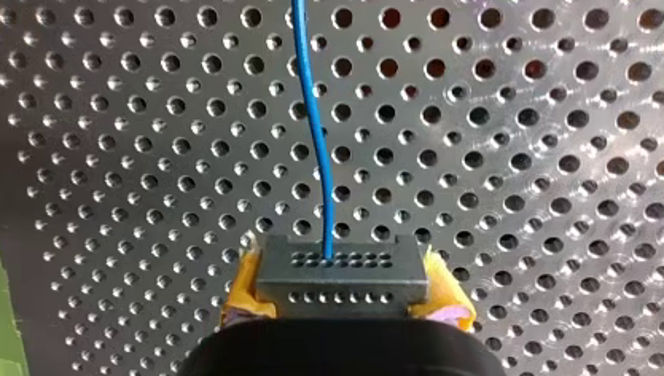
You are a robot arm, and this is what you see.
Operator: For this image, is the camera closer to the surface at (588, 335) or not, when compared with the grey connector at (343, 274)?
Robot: No
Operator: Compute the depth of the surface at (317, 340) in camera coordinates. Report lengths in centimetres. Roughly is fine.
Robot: 8 cm
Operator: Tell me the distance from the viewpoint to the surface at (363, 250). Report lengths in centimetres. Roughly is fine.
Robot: 12 cm
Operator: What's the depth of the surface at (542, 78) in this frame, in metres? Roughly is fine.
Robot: 0.20 m
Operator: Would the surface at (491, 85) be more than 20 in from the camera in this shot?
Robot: No
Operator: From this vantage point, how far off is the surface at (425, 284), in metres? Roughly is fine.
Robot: 0.11 m
